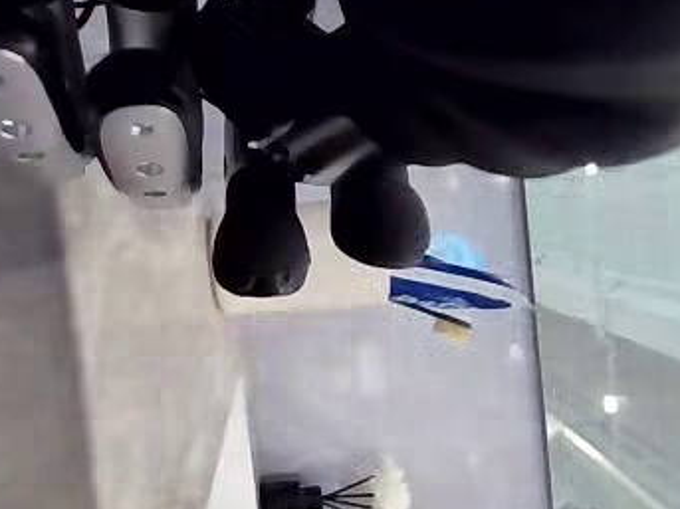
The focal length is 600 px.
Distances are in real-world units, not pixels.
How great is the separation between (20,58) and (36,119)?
15mm

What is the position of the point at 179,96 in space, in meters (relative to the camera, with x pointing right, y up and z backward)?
(-0.025, 0.025, -0.088)

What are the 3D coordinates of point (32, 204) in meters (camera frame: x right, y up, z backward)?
(-0.066, 0.010, -0.117)

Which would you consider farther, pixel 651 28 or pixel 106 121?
pixel 106 121

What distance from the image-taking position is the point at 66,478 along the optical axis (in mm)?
115

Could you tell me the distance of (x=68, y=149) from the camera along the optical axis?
98mm

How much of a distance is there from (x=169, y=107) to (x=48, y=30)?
2.0cm

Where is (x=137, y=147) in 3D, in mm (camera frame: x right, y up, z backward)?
(-34, 18, -96)

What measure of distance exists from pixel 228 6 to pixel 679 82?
2.30 inches

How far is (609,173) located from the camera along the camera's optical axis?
2.236 feet

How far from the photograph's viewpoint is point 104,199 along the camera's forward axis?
0.486 ft

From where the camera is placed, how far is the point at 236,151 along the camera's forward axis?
0.092 metres

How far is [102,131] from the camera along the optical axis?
0.092 metres

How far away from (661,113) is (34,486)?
0.399 ft

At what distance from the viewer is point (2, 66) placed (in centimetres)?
7.4

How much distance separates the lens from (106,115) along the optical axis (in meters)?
0.087

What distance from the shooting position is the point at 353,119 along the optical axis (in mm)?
80

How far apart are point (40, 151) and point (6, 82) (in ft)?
0.067

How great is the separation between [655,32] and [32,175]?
98 mm
